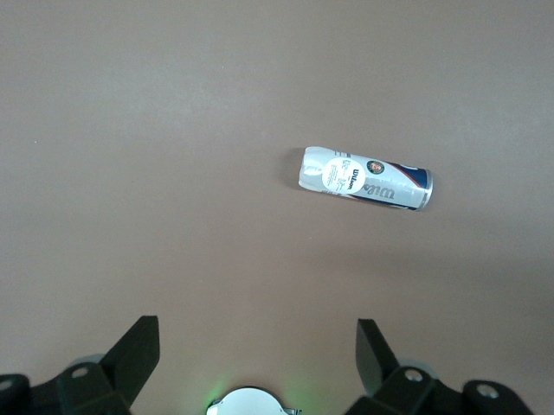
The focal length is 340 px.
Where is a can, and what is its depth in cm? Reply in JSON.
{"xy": [331, 172], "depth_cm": 54.6}
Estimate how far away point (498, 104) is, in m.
0.59
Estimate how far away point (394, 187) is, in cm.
54.8
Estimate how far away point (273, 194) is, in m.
0.63
